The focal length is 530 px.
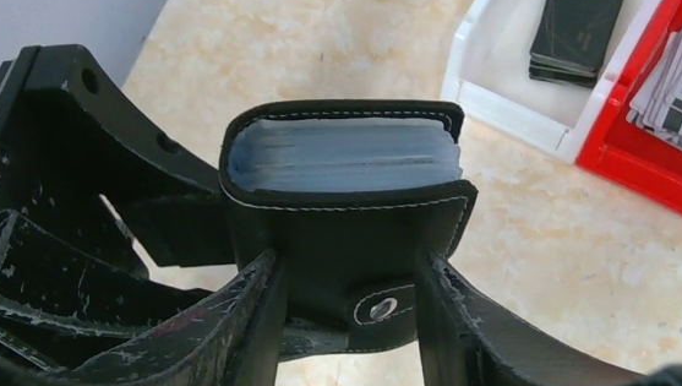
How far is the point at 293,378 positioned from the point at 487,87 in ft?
1.029

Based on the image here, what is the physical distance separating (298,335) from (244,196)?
0.220 feet

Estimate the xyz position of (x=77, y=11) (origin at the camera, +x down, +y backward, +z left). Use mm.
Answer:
(-196, -579, 284)

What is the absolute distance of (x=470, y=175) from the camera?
1.500 ft

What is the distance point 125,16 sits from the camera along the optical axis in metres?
0.626

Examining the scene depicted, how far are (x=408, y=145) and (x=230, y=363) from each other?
83mm

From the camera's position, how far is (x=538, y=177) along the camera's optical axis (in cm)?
43.8

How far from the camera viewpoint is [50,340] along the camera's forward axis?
0.130 m

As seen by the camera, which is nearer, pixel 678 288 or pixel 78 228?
pixel 78 228

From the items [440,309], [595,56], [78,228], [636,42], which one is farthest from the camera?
[595,56]

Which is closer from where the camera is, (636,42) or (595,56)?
(636,42)

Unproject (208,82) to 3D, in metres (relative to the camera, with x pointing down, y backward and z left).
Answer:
(-0.117, -0.564, 0.139)

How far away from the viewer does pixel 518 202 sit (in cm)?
44.0

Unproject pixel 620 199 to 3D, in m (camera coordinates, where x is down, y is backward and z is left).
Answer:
(0.005, -0.414, -0.224)

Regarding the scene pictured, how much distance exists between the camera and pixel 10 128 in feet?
0.458

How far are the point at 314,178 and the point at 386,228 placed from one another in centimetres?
2.3

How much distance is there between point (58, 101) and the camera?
0.148 meters

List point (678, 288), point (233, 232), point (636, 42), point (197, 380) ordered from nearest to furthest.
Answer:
point (197, 380), point (233, 232), point (636, 42), point (678, 288)

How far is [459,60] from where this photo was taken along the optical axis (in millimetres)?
411

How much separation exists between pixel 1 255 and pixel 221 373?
73mm

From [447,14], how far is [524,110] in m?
0.138

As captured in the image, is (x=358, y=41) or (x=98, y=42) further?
(x=98, y=42)

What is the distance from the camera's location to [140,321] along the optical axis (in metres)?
0.145
